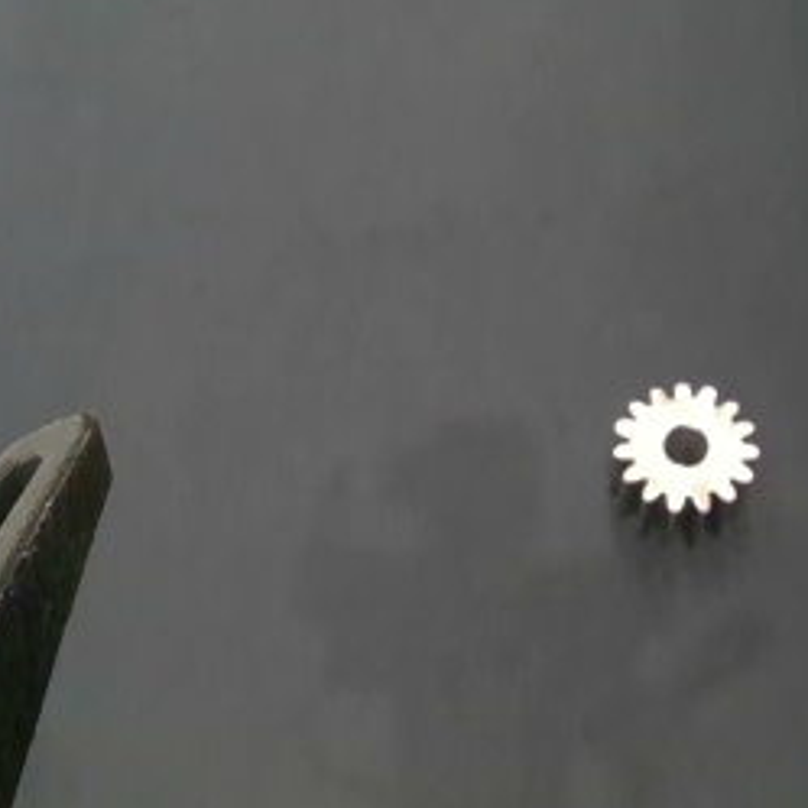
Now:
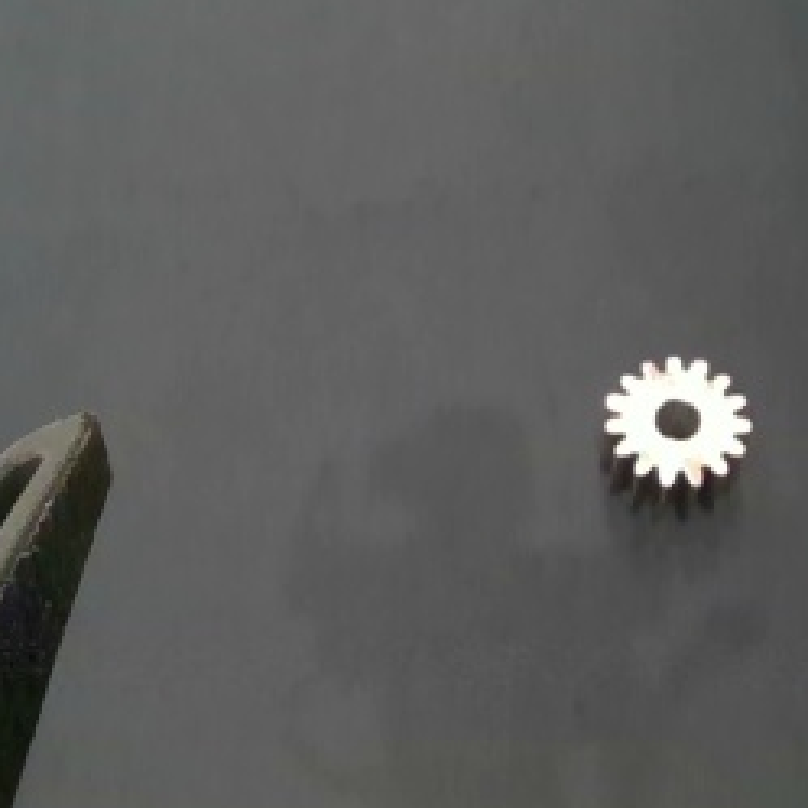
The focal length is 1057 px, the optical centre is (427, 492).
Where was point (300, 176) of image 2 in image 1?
[314, 196]
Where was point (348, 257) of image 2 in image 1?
[362, 277]
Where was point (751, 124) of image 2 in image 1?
[761, 148]
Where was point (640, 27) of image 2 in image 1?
[652, 52]
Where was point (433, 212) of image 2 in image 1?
[445, 233]
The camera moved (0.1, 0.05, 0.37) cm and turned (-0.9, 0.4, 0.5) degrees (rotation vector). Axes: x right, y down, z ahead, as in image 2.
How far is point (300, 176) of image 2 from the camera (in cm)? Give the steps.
Match in image 1: (314, 196)
Lens distortion: small
Corrected for the turn = (314, 196) rotated by (0.9, -0.4, -0.5) degrees = (303, 179)
Disparity in x = 303 − 300 = 3 px, too small to triangulate
Depth ≈ 46.4 cm
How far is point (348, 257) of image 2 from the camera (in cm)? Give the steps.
Match in image 1: (362, 277)
Lens distortion: small
Corrected for the turn = (362, 277) rotated by (0.9, -0.4, -0.5) degrees = (352, 260)
Disparity in x = 352 − 348 = 4 px, too small to triangulate
Depth ≈ 44.6 cm
